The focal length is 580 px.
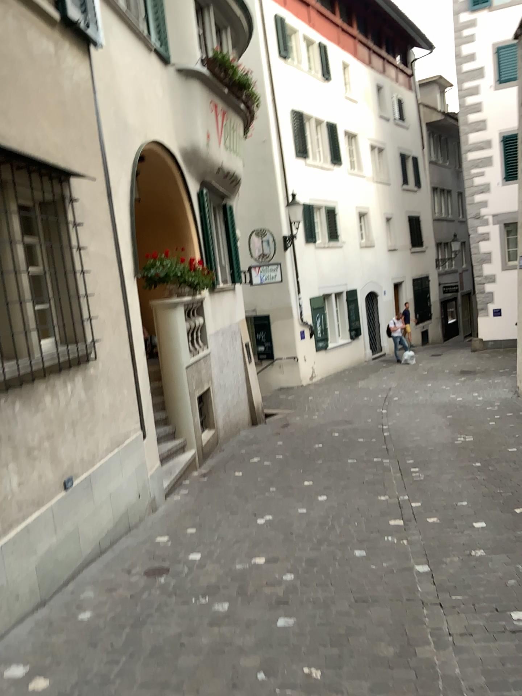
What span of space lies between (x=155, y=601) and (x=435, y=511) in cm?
251

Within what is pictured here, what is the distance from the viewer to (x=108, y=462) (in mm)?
4875

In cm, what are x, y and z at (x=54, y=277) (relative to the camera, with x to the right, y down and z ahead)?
(-152, -50, 427)

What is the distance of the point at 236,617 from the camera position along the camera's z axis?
132 inches

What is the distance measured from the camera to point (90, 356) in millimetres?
4695

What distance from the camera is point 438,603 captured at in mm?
3361

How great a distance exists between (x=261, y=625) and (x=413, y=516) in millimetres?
2066

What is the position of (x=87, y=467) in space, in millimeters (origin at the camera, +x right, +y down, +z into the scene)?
(-1347, 936, 4484)

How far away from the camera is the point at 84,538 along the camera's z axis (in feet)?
14.3

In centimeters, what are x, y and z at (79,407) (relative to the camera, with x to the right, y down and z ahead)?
(-140, 47, 446)

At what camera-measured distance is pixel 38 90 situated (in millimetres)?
4332

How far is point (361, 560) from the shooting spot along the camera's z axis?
161 inches

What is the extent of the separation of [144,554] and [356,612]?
1871 mm

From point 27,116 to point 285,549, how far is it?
3669mm

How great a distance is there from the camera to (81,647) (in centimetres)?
314

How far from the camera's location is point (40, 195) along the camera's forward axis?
13.8 feet
